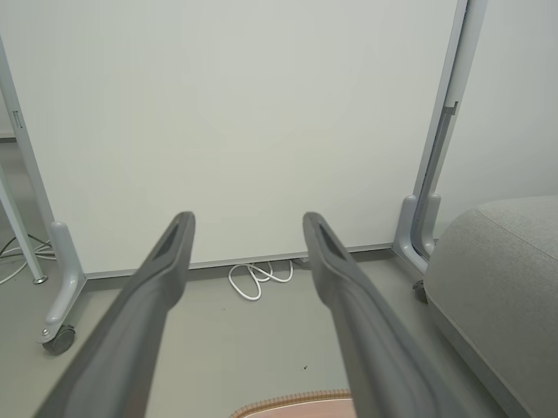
farther target (the spot at pixel column 544, row 331, the spot at pixel column 419, row 21) - the spot at pixel column 419, row 21
camera depth of the spot at pixel column 125, row 68 - 542 mm
sensor-to-spot at pixel column 212, row 223 distance - 748 mm
depth order the spot at pixel column 161, row 56 vs the spot at pixel column 257, row 290 - farther - the spot at pixel column 257, row 290
depth to the spot at pixel column 304, row 149 - 709 mm
distance the spot at pixel column 257, row 290 to the spot at pixel column 161, row 56 - 632 mm
